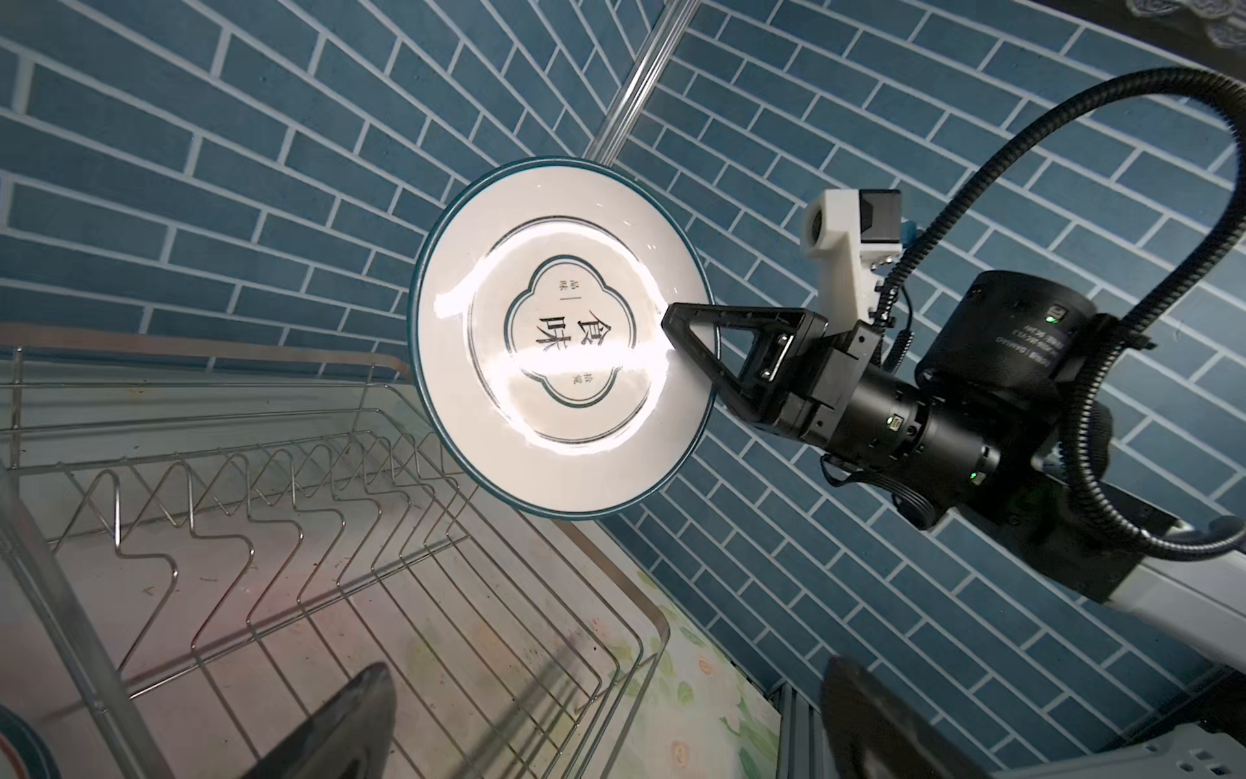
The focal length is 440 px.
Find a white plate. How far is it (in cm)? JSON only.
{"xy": [564, 398], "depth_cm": 23.2}
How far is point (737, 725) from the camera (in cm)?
53.3
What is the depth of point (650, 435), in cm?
25.4
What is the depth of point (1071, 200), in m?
0.514
